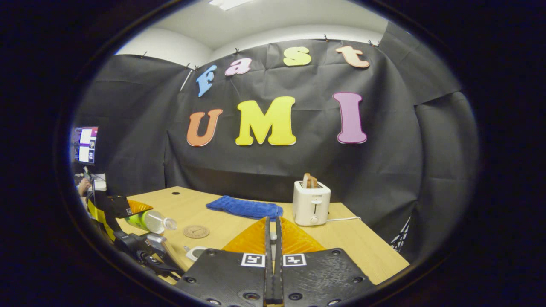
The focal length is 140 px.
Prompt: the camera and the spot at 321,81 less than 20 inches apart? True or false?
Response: False.

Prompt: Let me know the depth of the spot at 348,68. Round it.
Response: ~23 inches.

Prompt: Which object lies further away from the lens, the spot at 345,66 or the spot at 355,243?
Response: The spot at 345,66.

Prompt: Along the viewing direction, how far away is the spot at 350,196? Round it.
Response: ~23 inches.

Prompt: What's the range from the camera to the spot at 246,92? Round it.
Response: ~30 inches.

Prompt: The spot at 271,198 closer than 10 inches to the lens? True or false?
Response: False.

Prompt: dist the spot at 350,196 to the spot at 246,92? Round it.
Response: ~35 inches.

